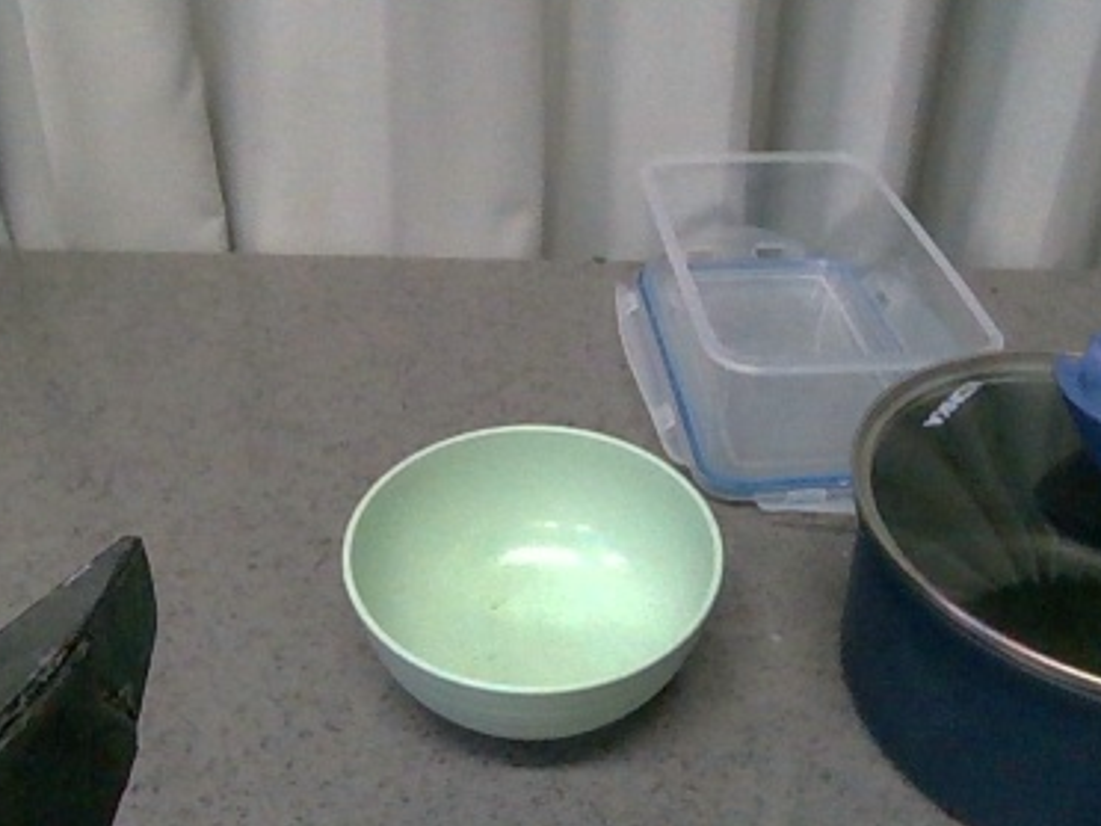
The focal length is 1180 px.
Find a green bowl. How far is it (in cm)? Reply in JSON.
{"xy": [531, 566], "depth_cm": 48.0}
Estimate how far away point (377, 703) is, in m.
0.43
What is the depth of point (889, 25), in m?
0.65
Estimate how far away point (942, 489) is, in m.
0.39
